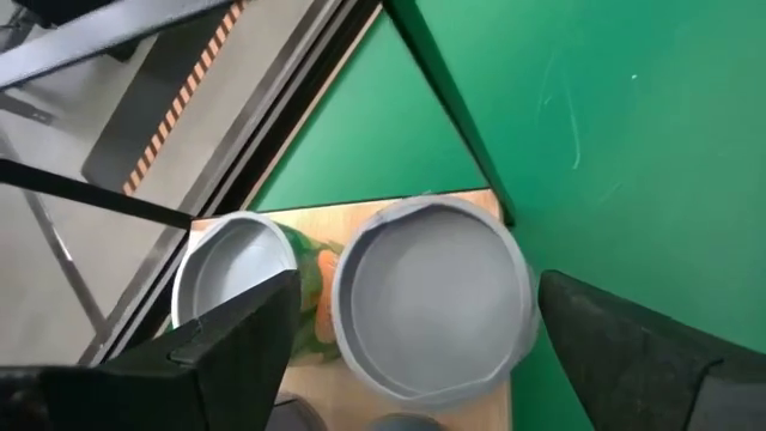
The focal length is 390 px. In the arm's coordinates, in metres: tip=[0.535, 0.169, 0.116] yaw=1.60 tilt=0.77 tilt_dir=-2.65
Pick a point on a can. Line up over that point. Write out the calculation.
Can: pixel (432, 297)
Spot straight below the gripper: (428, 289)
Gap right in the image ≈ 0.001 m
Gap up in the image ≈ -0.003 m
Image right, in the arm's axes = (cos(yaw), sin(yaw)) = (cos(1.60), sin(1.60)) = (-0.029, 1.000)
Image up, in the arm's axes = (-sin(yaw), cos(yaw)) = (-1.000, -0.029)
Move = gap right × image right + gap up × image up = 0.001 × (-0.029, 1.000) + (-0.003) × (-1.000, -0.029) = (0.003, 0.001) m
New position = tip + move = (0.535, 0.169) + (0.003, 0.001) = (0.538, 0.170) m
Length of the move = √(0.003² + 0.001²) = 0.003 m
Lined up already (within 0.02 m)? 0.003 < 0.02, so yes
